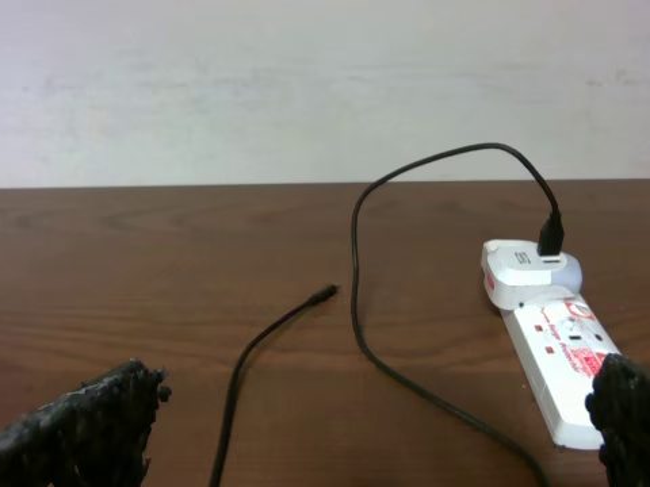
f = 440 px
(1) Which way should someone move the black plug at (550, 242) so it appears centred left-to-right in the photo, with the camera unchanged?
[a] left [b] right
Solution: a
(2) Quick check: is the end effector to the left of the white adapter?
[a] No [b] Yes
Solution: b
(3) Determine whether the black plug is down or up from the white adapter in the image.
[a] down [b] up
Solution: b
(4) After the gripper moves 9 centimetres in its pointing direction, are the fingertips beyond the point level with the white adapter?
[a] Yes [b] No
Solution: b
